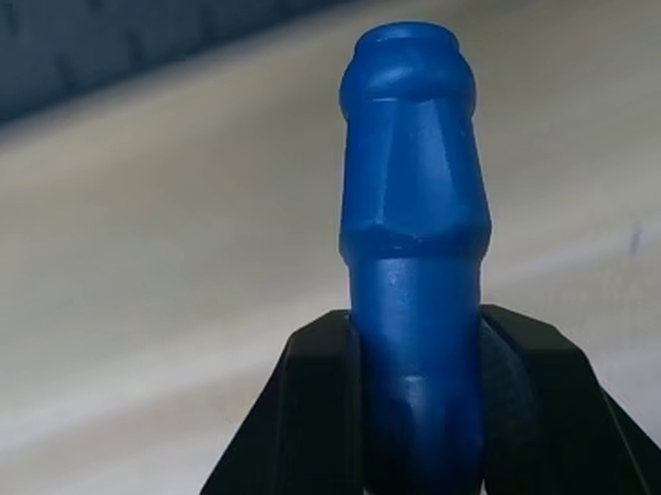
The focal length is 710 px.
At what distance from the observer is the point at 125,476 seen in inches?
7.51

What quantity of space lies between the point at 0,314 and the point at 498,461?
18.7 cm

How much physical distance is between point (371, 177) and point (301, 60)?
145 millimetres

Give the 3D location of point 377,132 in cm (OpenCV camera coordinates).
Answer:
(0.6, -1.5, 9.5)

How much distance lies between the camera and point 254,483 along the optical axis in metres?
0.066

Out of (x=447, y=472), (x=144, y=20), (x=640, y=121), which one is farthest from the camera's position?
(x=144, y=20)

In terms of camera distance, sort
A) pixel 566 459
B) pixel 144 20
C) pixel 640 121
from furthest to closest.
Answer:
pixel 144 20
pixel 640 121
pixel 566 459

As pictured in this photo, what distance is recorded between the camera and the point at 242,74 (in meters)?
0.233

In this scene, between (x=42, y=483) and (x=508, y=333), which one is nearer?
(x=508, y=333)

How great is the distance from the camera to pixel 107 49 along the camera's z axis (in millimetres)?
227

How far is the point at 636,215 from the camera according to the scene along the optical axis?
0.586ft

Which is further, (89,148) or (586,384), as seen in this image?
(89,148)

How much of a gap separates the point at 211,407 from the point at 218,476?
0.420ft

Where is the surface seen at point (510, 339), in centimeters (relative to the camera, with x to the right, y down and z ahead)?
(2.2, 1.1, 8.4)

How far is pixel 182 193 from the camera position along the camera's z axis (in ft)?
0.728

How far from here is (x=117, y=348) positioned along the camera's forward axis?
0.207 m

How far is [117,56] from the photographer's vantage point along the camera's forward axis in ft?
0.756

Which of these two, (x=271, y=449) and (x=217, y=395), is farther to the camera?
(x=217, y=395)

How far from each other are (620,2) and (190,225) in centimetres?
14.3

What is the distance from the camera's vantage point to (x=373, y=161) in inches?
3.69

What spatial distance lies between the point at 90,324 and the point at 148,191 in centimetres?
4.5

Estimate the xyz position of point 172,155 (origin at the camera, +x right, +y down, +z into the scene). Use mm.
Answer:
(-50, -29, 228)
